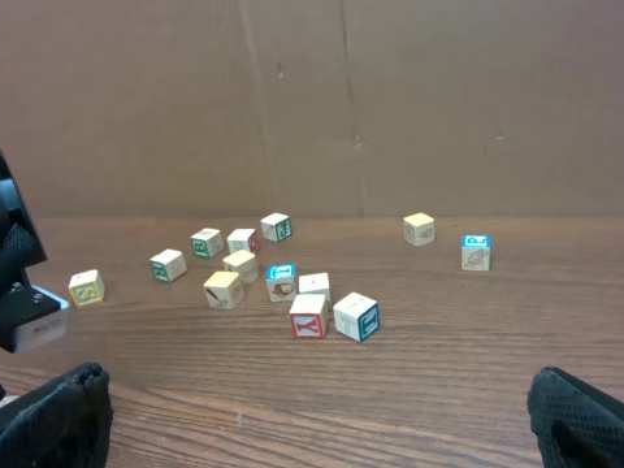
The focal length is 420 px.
Input: Taking depth into account, what's the distance between the spot at (x=211, y=263) and the spot at (x=180, y=376)?
Output: 216 millimetres
Input: Am I right that the spot at (x=35, y=116) is closer to the camera than the spot at (x=63, y=446), or not?
Output: No
Input: What distance is the spot at (x=180, y=376) from the camera at?
Output: 385 millimetres
Input: Give the depth of the spot at (x=211, y=263) relative to the camera.
Output: 581 millimetres
Input: The spot at (x=372, y=92) closer than 1000 millimetres to the lens?
Output: Yes
